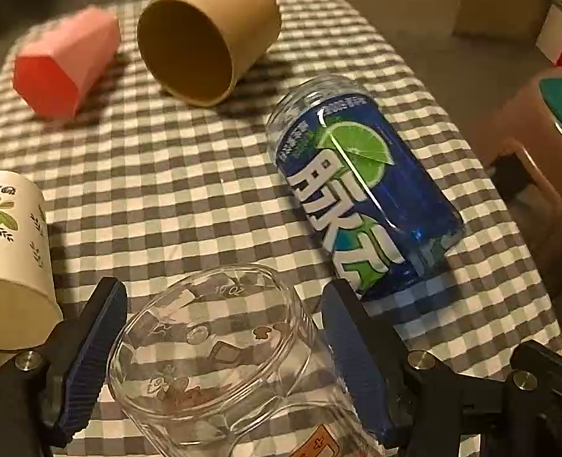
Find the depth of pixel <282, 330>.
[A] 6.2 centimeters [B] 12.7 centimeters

B

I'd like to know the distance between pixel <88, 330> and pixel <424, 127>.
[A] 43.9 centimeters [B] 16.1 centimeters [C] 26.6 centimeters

C

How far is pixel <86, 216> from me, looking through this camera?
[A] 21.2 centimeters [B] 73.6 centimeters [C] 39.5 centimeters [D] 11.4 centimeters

A

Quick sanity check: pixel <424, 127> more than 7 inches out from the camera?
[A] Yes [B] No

A

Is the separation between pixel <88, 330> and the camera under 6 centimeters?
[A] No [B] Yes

A

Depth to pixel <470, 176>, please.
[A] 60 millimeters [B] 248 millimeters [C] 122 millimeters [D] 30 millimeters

B

